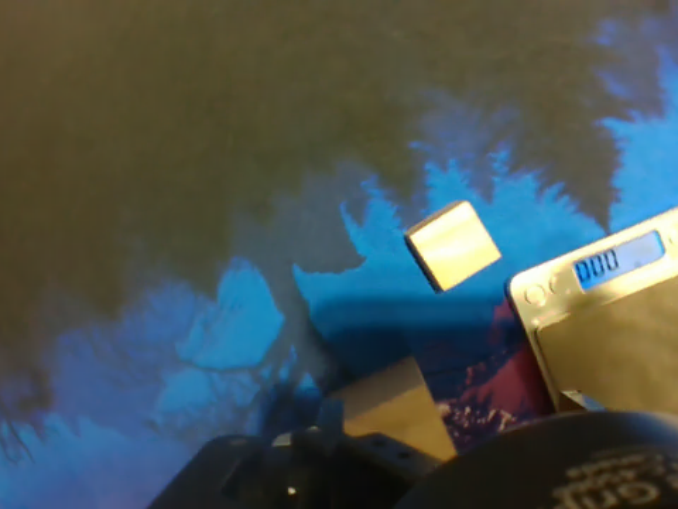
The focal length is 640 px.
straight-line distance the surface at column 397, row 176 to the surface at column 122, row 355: 6.4 inches
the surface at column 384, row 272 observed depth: 12.3 inches
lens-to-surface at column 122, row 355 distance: 12.5 inches
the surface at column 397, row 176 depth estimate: 12.2 inches
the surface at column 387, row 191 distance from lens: 12.2 inches
